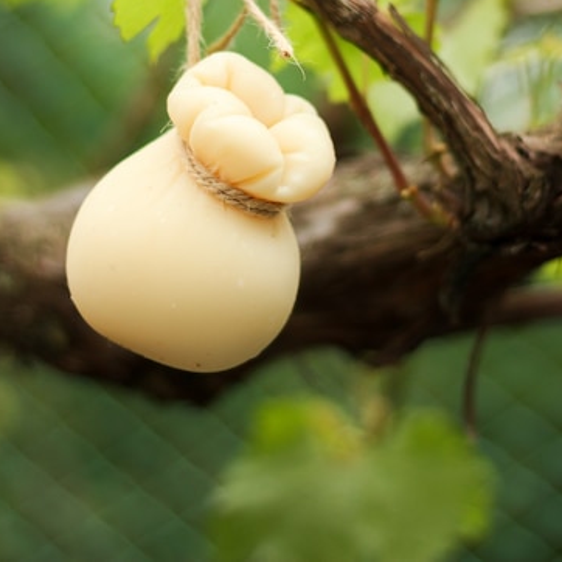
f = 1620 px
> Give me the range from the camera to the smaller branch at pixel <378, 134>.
63.2 centimeters.
